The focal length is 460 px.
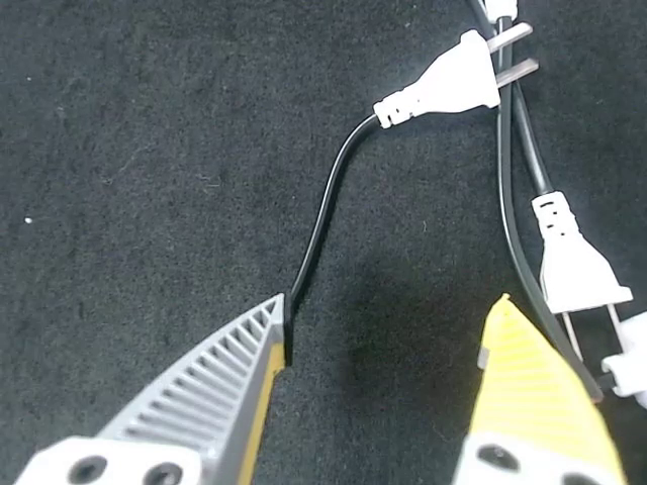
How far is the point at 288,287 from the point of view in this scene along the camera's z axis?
0.522 feet

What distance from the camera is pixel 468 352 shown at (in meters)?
0.151

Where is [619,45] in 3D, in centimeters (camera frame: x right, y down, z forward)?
(10.7, -6.7, 16.0)

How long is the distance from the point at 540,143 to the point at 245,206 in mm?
104

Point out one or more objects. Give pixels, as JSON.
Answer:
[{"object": "black cable", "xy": [324, 216]}]

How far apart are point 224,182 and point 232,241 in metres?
0.022

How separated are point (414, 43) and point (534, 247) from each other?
0.271 ft

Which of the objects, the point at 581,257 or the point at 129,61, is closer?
the point at 581,257

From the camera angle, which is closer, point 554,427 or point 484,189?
point 554,427

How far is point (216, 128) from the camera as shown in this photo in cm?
16.9

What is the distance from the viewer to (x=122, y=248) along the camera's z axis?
16.6 cm

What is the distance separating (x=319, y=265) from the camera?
15.9cm

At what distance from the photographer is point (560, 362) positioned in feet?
0.316

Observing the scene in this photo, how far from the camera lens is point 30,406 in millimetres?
162

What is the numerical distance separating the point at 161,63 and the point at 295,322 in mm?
109

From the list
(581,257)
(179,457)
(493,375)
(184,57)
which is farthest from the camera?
(184,57)

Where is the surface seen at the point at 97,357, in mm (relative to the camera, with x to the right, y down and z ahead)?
(-75, 42, 162)

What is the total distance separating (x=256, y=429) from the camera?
0.320 feet
